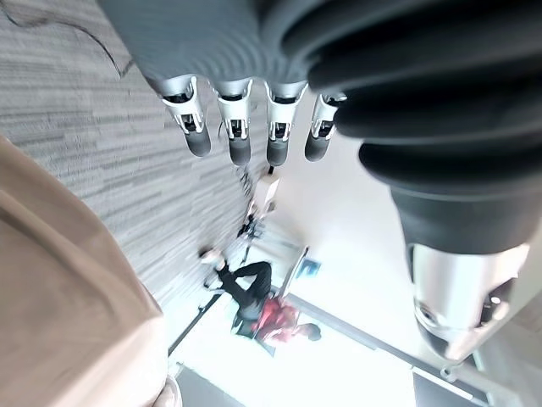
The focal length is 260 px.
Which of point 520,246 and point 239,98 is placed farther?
point 239,98

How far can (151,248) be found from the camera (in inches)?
48.70

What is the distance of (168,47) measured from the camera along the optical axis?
6.7 cm

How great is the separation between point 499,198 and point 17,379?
410 mm

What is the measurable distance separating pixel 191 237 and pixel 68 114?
977 millimetres

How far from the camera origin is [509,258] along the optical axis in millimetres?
75

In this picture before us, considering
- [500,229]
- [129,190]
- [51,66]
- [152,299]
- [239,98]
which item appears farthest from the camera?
[129,190]

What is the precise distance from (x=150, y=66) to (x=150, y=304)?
409mm

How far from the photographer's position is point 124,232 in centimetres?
102.9

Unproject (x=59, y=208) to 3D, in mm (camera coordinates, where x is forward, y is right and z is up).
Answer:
(435, -355, 18)

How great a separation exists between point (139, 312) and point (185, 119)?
35.3 centimetres

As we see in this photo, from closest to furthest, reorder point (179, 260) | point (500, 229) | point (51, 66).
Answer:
point (500, 229), point (51, 66), point (179, 260)

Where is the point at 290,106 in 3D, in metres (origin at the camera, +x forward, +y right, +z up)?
(0.128, 0.007, 0.054)

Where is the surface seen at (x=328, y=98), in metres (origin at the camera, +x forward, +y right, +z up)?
(0.112, 0.022, 0.051)

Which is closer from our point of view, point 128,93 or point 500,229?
point 500,229

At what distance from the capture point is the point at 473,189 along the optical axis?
63 millimetres

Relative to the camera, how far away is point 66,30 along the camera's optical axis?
1.886 ft

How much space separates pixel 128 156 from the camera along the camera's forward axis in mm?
886

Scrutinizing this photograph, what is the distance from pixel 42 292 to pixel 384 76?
44.1 cm

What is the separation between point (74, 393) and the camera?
292 millimetres

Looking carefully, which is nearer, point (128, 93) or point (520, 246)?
point (520, 246)

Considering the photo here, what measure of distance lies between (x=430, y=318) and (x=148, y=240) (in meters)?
1.265

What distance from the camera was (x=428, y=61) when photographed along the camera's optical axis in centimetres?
4.9
